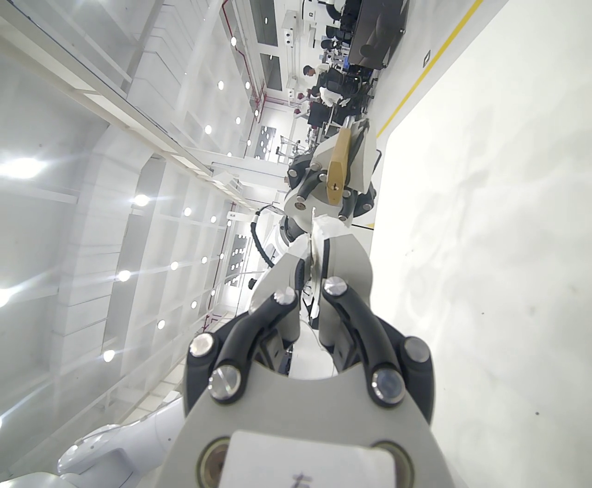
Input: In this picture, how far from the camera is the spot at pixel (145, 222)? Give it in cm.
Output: 351.1 cm.
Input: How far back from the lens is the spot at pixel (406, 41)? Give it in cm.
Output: 264.4 cm.
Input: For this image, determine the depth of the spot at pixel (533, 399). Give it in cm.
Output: 16.7 cm.
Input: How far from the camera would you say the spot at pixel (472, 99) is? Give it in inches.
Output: 12.6 in.
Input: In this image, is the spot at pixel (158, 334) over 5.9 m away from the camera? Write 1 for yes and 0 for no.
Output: 0
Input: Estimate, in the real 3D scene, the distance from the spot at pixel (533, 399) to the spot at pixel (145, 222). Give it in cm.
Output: 432.2 cm.
